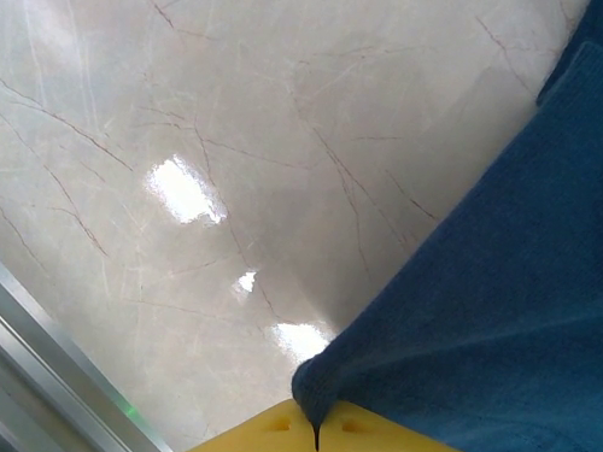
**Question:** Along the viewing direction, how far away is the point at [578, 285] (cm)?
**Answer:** 10.9 centimetres

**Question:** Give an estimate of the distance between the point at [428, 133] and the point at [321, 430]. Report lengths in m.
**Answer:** 0.067 metres

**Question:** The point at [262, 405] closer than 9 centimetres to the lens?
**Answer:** no

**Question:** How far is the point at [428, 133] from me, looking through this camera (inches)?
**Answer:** 4.2 inches

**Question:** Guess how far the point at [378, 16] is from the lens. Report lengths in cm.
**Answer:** 10.1 centimetres

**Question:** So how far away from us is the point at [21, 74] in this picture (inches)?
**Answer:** 4.4 inches

